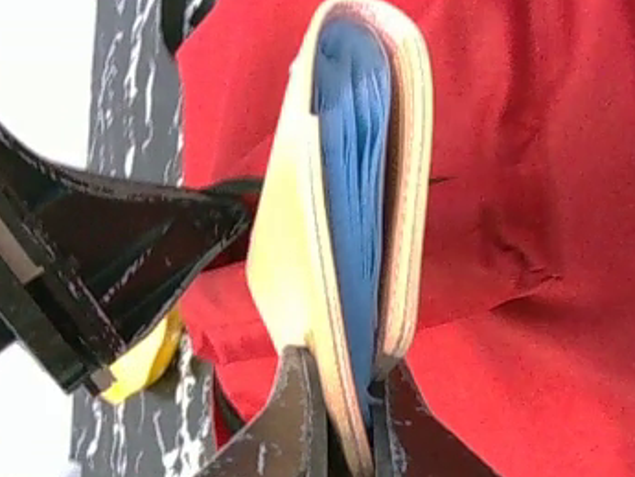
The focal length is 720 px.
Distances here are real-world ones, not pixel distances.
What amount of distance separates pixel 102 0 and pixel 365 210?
0.786 m

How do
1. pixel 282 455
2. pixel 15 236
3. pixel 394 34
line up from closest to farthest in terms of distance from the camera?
pixel 282 455, pixel 394 34, pixel 15 236

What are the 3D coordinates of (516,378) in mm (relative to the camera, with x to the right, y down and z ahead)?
(72, 51, 255)

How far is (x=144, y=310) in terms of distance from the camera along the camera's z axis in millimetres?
276

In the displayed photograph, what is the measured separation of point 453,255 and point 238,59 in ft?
0.549

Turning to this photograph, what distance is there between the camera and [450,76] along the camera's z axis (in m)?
0.256

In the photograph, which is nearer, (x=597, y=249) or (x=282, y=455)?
(x=282, y=455)

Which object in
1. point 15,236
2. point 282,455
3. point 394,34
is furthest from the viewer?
point 15,236

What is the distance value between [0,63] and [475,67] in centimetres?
67.4

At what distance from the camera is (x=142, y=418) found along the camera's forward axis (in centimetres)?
64.0

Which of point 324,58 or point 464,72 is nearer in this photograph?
point 324,58

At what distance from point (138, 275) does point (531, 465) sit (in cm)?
16.0

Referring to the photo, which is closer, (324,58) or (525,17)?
(324,58)

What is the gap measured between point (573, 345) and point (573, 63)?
9.6cm

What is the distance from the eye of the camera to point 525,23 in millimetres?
251

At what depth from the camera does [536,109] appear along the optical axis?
24.9cm

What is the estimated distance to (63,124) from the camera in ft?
2.691

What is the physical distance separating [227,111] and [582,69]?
17.9cm

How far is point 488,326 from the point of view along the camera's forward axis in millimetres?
262

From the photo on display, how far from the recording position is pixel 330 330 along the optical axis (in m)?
0.110

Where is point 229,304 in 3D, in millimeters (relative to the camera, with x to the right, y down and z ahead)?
(-42, 32, 352)

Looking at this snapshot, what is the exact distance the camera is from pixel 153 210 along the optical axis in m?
0.271

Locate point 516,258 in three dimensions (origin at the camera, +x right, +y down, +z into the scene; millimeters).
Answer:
(69, 7, 246)
